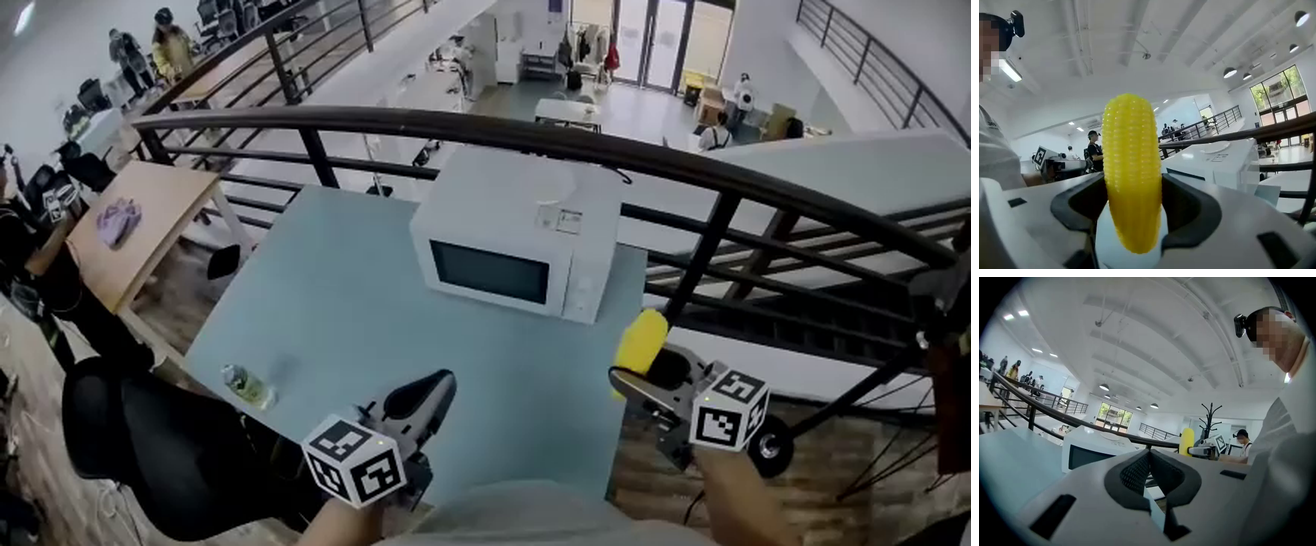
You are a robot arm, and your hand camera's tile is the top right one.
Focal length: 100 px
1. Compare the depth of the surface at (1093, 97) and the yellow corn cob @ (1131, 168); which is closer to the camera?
The yellow corn cob @ (1131, 168) is the nearer one.
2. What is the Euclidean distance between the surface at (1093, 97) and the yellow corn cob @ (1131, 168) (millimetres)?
approx 3075 millimetres
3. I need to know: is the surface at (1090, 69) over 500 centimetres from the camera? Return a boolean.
false
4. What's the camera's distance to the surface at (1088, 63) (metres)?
About 1.936 metres from the camera.
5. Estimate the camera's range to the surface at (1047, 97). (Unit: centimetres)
It's 198.4 centimetres away.
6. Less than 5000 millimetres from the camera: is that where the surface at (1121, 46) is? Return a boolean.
true
